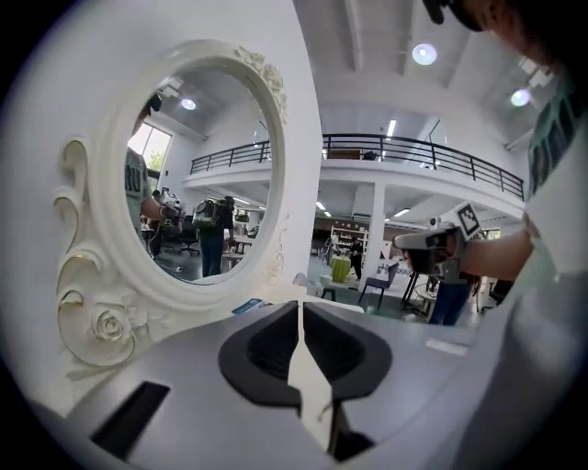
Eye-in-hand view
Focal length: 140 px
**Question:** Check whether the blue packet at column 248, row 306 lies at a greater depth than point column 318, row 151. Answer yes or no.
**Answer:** no

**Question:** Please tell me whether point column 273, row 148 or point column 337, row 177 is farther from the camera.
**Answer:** point column 337, row 177

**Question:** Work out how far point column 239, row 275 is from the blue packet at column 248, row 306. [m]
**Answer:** 0.111

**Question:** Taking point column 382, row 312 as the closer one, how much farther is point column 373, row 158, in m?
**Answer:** 0.923

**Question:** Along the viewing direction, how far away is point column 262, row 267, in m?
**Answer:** 0.466

